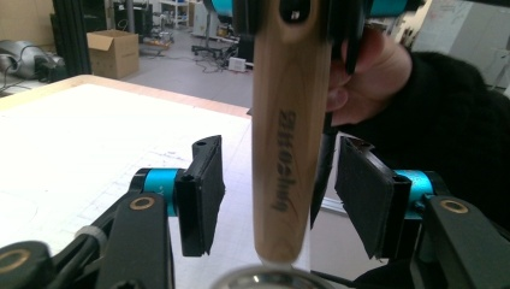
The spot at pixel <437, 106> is 16.7 centimeters above the table.
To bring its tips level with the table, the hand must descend 16.0 centimeters.
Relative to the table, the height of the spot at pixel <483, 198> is 10.2 centimeters.
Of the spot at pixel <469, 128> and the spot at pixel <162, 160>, the spot at pixel <469, 128> is higher.
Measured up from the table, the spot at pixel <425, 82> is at 18.3 centimeters.
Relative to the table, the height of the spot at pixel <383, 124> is 14.5 centimeters.
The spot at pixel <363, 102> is 16.1 centimeters above the table.
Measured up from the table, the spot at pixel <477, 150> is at 14.1 centimeters.
